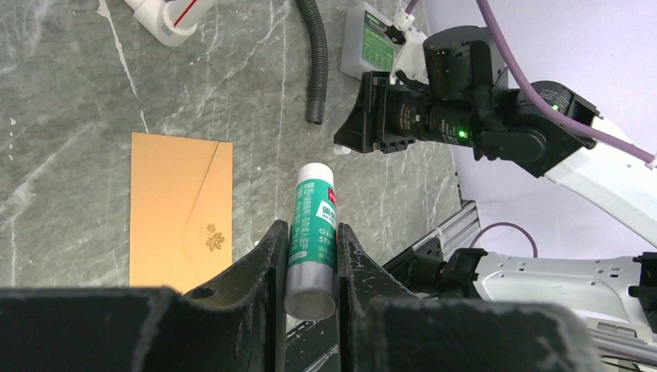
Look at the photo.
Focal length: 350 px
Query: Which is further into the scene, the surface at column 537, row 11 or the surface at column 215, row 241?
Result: The surface at column 537, row 11 is the farther one.
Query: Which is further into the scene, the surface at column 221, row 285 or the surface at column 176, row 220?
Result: The surface at column 176, row 220 is the farther one.
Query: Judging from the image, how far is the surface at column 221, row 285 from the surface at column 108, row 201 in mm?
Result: roughly 319 mm
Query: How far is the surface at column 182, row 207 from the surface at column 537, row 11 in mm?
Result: ~694 mm
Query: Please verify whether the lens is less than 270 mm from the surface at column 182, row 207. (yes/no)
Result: No
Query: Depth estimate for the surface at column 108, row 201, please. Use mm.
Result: I'd estimate 337 mm.
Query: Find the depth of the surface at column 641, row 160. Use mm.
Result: About 308 mm.
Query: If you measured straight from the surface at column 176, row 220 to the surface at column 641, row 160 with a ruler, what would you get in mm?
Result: They're about 458 mm apart.
